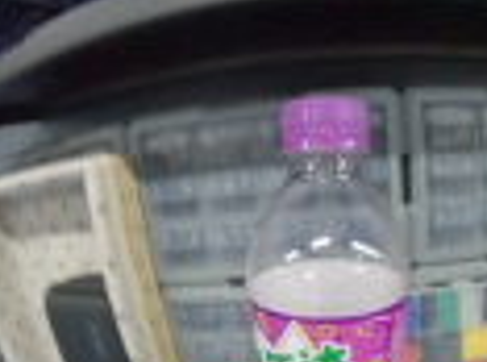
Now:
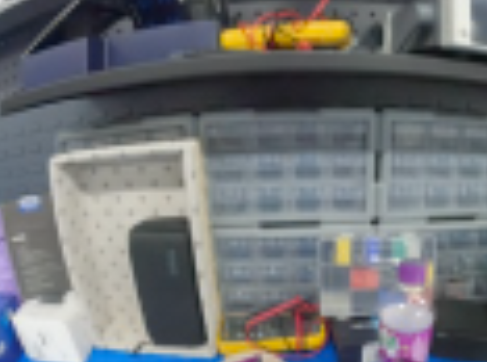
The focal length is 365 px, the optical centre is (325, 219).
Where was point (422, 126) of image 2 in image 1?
[469, 110]
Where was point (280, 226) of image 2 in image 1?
hidden
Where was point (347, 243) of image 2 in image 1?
hidden
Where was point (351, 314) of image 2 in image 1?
out of view
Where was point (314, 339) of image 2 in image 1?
out of view
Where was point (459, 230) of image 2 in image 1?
out of view
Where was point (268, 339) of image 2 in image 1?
out of view
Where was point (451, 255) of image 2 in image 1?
out of view
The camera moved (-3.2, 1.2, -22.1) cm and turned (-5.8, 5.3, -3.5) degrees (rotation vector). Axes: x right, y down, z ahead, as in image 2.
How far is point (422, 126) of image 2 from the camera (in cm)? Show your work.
Match in image 1: (469, 110)
Lens distortion: too large to triangulate
Estimated depth: about 56.4 cm
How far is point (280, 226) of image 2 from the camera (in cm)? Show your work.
Match in image 1: hidden, so can't triangulate
Estimated depth: about 59.9 cm
